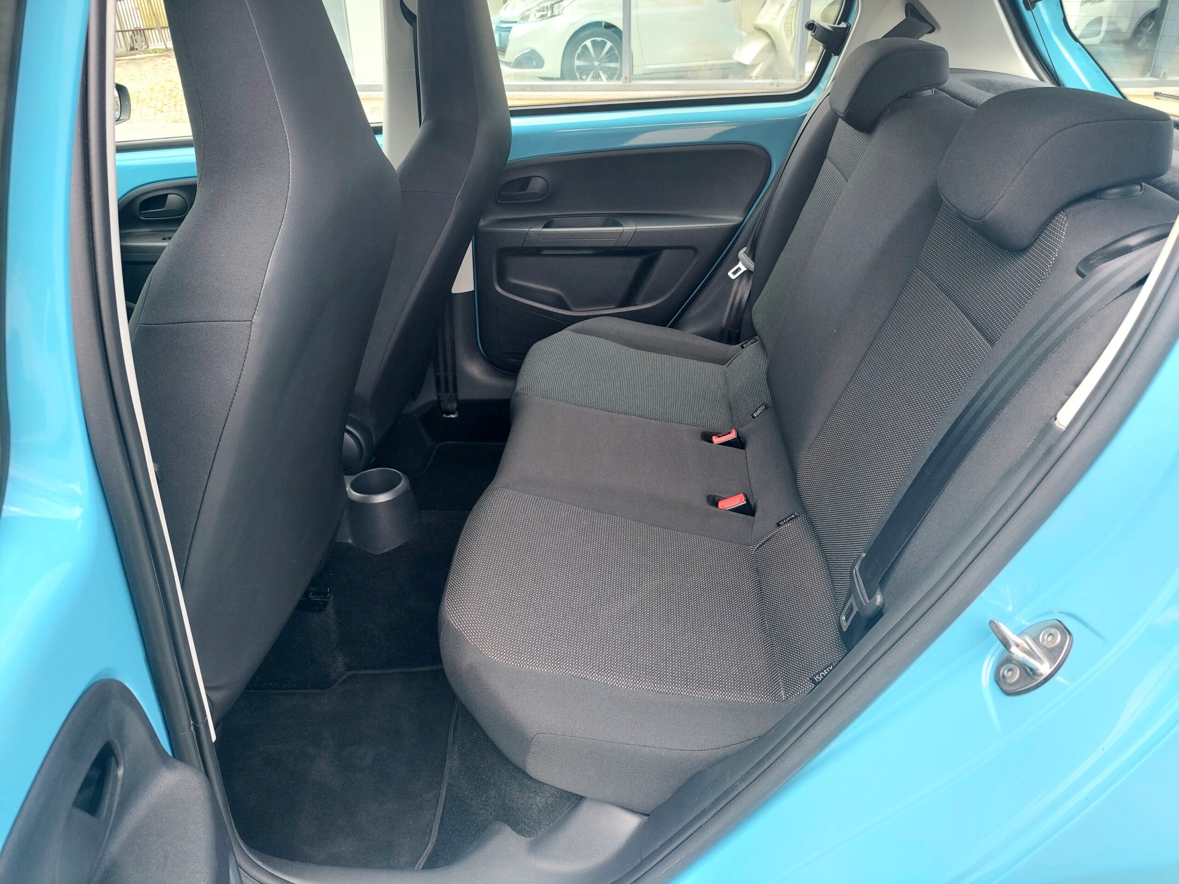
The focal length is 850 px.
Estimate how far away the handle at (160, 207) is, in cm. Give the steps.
Edge pixels: (138, 208), (188, 204)
True size ≈ 11.0 cm
Size in the image = sqrt((188 - 138)^2 + (208 - 204)^2) = 50 px
Depth = focal length * true size / size in the image = 850 * 11.0 / 50 = 187.0 cm
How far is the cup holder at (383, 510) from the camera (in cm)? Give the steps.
Edge pixels: (379, 467), (379, 554)
True size ≈ 14.4 cm
Size in the image = 554 - 467 = 87 px
Depth = focal length * true size / size in the image = 850 * 14.4 / 87 = 140.7 cm
